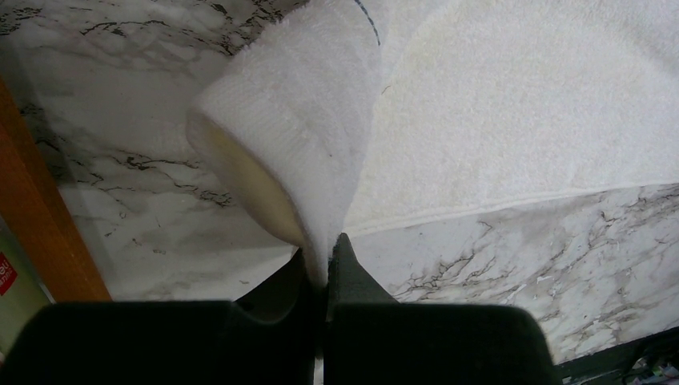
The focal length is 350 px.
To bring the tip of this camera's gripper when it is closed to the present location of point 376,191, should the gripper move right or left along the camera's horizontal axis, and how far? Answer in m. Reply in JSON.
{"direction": "right", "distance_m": 0.028}

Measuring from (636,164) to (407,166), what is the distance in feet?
0.663

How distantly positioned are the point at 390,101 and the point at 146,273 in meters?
0.166

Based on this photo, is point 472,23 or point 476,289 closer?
point 472,23

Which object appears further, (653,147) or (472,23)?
(653,147)

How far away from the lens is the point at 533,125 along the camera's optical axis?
0.219 m

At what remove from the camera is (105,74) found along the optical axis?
0.464 feet

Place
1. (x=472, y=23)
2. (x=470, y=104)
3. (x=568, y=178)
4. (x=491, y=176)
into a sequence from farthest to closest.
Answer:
(x=568, y=178) > (x=491, y=176) > (x=470, y=104) > (x=472, y=23)

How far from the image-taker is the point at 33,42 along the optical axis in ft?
0.425

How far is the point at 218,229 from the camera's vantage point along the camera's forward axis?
0.637 feet

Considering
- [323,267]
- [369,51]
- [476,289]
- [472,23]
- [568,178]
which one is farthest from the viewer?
[476,289]

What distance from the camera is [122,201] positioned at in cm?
17.0

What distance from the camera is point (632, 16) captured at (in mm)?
199

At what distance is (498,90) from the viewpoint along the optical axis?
0.198 metres

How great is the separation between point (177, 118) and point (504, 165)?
7.71 inches

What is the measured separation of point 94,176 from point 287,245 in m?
0.106

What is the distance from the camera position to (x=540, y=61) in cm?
19.6

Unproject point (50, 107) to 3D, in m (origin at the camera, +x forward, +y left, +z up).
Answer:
(0.141, 0.120, 0.037)

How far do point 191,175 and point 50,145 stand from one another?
5.8cm

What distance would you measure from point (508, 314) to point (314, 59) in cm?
11.3

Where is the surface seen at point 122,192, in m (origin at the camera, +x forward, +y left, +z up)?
(0.168, 0.107, 0.002)

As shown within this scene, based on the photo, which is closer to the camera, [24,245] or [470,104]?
[24,245]

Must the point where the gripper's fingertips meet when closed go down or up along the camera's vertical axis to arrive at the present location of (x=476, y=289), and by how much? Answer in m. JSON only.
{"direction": "down", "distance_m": 0.062}

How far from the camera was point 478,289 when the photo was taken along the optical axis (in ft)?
0.993

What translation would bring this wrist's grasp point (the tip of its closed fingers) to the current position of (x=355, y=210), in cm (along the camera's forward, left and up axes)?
(6.5, -1.5, 1.0)

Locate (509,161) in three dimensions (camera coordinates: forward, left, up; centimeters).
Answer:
(22.8, -11.0, 2.3)

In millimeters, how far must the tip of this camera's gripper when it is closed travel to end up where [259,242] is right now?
72
